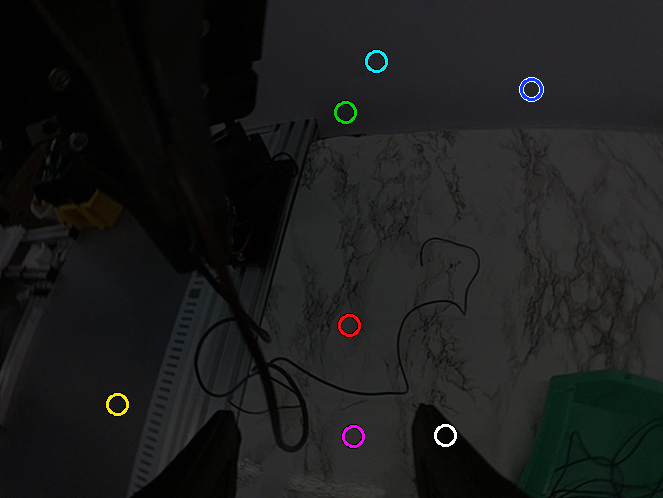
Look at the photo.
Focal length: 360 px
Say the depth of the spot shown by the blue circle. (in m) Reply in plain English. In this image, the depth of the spot shown by the blue circle is roughly 0.490 metres.
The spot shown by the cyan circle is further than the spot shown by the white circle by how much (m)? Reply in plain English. Along the optical axis, the spot shown by the cyan circle is offset behind the spot shown by the white circle by 0.448 metres.
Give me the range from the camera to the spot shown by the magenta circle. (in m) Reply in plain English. The z-distance from the camera to the spot shown by the magenta circle is 0.307 metres.
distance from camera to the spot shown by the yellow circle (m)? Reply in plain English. Looking through the camera, the spot shown by the yellow circle is about 0.390 metres away.
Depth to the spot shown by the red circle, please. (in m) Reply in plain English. In this image, the depth of the spot shown by the red circle is roughly 0.378 metres.
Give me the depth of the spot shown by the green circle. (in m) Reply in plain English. Measured from the camera, the spot shown by the green circle is 0.613 metres away.
